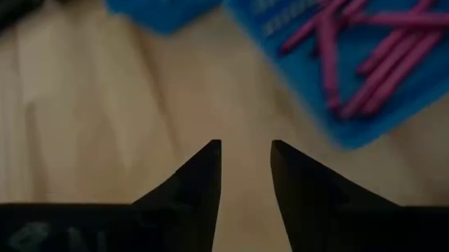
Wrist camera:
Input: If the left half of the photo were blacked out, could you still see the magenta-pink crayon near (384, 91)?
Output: yes
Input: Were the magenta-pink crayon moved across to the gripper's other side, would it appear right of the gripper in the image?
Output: no
